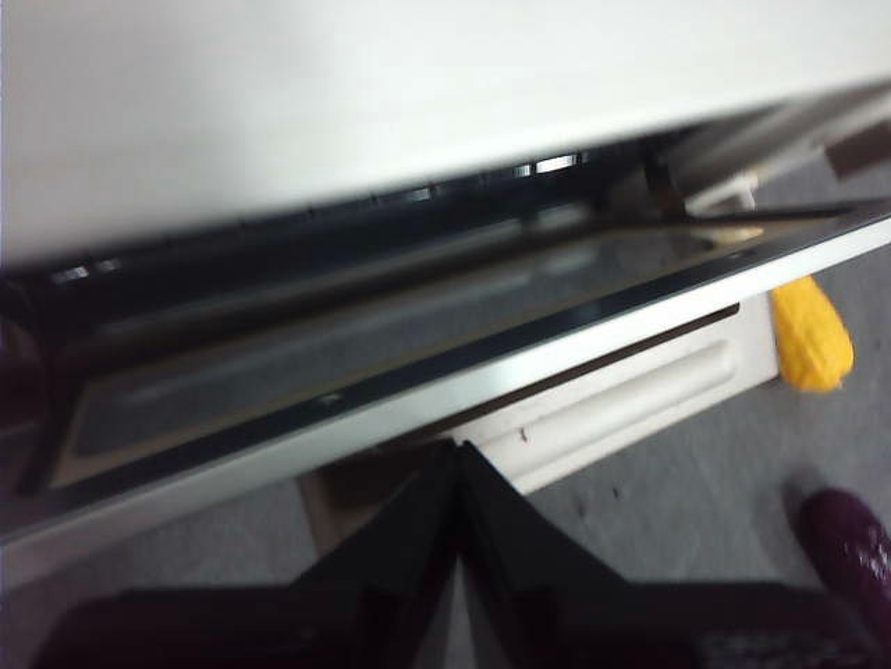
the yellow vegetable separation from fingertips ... 12.9 inches.
